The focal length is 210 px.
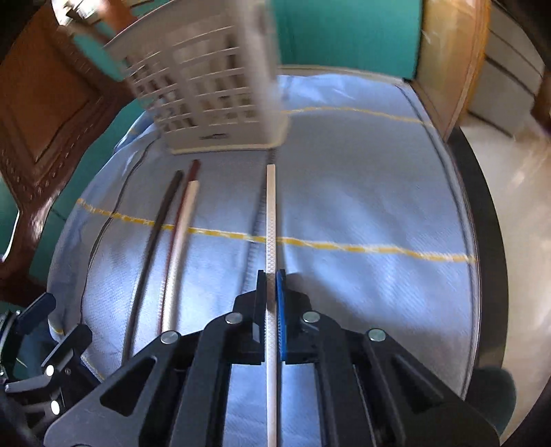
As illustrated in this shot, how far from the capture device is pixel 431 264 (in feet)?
0.37

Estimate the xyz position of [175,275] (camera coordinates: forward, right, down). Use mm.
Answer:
(144, -72, 39)

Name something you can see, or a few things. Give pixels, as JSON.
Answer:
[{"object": "tiled floor", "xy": [517, 206]}]

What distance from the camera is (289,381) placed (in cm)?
9.7

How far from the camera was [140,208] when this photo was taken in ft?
0.61

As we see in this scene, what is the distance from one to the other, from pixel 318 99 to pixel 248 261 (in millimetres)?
210

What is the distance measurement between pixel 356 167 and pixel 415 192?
5.4 centimetres

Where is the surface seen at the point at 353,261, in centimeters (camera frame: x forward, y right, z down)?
(12.7, 5.2, 2.5)

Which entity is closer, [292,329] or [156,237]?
[292,329]

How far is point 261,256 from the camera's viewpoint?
0.14 meters

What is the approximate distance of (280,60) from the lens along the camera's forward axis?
3.932ft

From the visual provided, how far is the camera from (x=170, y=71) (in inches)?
4.95

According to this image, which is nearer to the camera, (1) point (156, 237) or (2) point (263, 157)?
(1) point (156, 237)

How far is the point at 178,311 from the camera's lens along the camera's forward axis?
0.13 m

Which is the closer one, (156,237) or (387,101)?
(156,237)

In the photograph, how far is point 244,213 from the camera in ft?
0.53

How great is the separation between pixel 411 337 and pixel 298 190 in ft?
0.44

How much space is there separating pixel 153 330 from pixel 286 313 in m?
0.11
